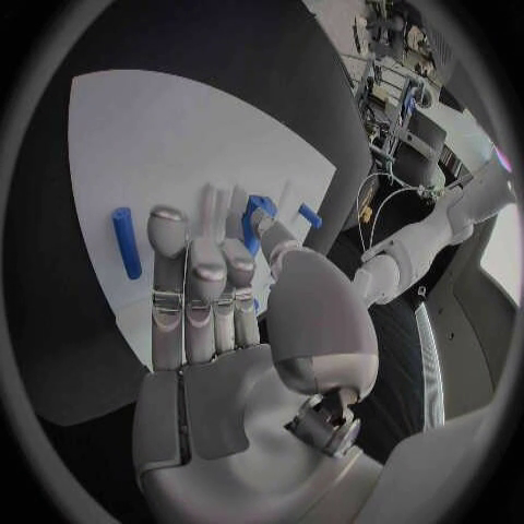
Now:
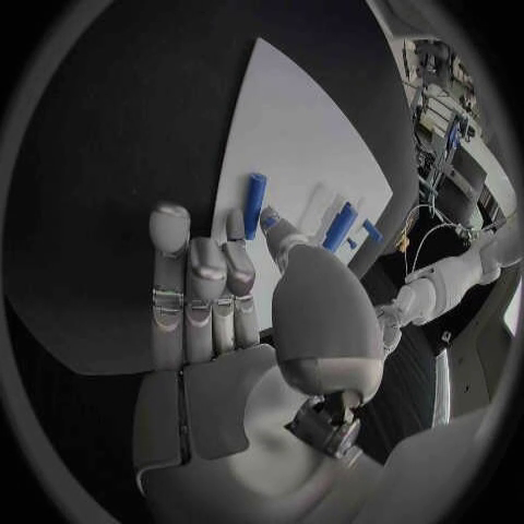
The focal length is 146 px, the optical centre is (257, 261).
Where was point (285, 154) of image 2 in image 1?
[141, 175]
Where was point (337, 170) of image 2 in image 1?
[231, 162]
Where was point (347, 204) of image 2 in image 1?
[257, 198]
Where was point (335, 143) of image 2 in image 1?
[215, 130]
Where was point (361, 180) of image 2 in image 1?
[279, 162]
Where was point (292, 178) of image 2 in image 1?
[162, 196]
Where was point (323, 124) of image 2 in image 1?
[185, 115]
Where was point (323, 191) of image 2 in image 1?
[217, 193]
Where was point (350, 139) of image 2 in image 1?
[241, 116]
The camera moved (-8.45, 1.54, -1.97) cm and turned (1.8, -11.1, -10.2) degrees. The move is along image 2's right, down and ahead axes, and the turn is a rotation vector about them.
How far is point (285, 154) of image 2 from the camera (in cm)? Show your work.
Match in image 1: (141, 175)
Lens distortion: too large to triangulate
Depth ≈ 11.7 cm
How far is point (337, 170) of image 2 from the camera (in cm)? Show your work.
Match in image 1: (231, 162)
Lens distortion: too large to triangulate
Depth ≈ 15.0 cm
